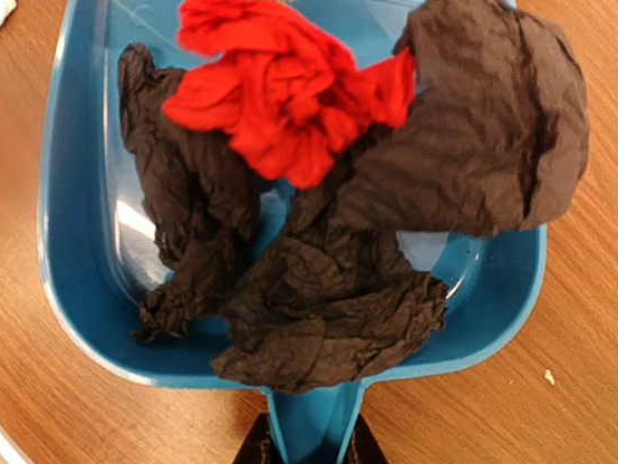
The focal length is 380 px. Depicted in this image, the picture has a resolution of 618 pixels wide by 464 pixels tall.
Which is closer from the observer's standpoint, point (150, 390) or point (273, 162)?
point (273, 162)

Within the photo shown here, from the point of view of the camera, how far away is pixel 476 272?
0.098 meters

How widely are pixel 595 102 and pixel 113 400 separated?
269mm

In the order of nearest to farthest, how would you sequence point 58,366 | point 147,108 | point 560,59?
point 560,59
point 147,108
point 58,366

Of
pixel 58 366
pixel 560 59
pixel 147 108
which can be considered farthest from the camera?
pixel 58 366

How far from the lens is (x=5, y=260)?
0.412 feet

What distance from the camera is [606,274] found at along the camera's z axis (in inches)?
5.69

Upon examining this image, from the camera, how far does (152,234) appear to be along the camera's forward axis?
3.46 inches

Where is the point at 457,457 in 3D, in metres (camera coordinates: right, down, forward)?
(0.063, 0.094, 0.131)

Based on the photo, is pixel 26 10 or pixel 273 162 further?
pixel 26 10

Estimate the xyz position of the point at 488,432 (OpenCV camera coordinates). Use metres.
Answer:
(0.076, 0.085, 0.133)

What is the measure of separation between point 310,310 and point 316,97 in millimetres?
41

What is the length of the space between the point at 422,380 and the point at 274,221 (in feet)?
0.302

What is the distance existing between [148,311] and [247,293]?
0.022 metres

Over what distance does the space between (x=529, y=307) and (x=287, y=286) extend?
5.7 centimetres

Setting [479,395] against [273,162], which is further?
[479,395]

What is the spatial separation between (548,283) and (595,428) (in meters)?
0.088

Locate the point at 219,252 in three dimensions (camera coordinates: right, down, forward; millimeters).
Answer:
(-18, 4, 76)

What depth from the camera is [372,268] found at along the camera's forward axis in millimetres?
78

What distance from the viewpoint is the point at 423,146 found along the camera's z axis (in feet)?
0.203

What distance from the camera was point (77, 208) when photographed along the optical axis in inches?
2.97

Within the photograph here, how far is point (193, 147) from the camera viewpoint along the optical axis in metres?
0.071

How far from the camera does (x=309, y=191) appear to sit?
7.4 centimetres
